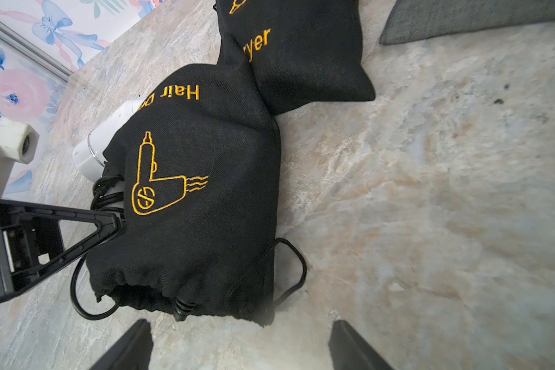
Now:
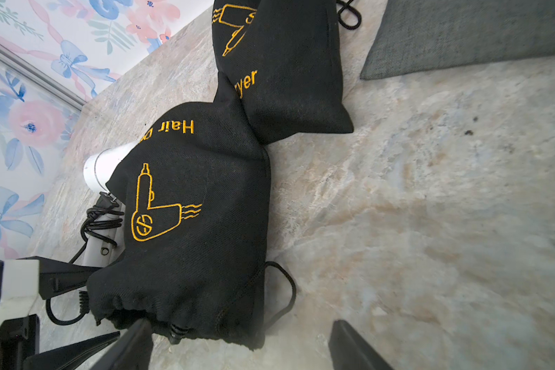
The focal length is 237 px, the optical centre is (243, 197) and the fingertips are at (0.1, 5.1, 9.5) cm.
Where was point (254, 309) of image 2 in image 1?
[264, 286]
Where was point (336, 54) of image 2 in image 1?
[356, 13]
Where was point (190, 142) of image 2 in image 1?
[195, 109]
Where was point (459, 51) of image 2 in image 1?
[494, 11]
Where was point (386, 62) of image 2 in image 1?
[409, 24]
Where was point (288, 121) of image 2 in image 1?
[303, 87]
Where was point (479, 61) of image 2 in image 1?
[514, 22]
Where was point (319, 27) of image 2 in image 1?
out of view
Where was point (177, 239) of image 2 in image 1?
[183, 212]
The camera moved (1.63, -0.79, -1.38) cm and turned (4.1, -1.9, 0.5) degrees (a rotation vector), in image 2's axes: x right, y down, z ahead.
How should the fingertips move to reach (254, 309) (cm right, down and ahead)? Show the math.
In image 1: (264, 286)
Lens distortion: small
Without the rotation = (264, 286) rotated by (-4.1, 1.9, -0.5) degrees = (274, 306)
Shift in x = 274 - 254 = 20 px
Pixels from centre = 274 - 243 = 31 px
Depth = (focal length × move right - pixels from centre × move ahead) / shift = (237 × 1.63 - 31 × (-1.38)) / 20 = (386.31 - (-42.78)) / 20 = 429.09 / 20 = 21.5 cm
Right of the camera ≈ 1.0 cm
Down from the camera ≈ 9.4 cm
From the fingertips = (right, down, depth) - fingertips = (1.0, 9.4, 21.5) - (0.1, 5.1, 9.5) = (0.9, 4.3, 12.0) cm
Between the fingers? no
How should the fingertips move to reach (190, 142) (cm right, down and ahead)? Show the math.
In image 1: (195, 109)
Lens distortion: small
Without the rotation = (195, 109) rotated by (-4.1, 1.9, -0.5) degrees = (203, 129)
Shift in x = 203 - 190 = 13 px
Pixels from centre = 203 - 243 = -40 px
Depth = (focal length × move right - pixels from centre × move ahead) / shift = (237 × 1.63 - (-40) × (-1.38)) / 13 = (386.31 - 55.2) / 13 = 331.11 / 13 = 25.5 cm
Right of the camera ≈ -5.7 cm
Down from the camera ≈ -5.5 cm
From the fingertips = (right, down, depth) - fingertips = (-5.7, -5.5, 25.5) - (0.1, 5.1, 9.5) = (-5.8, -10.6, 16.0) cm
Between the fingers? no
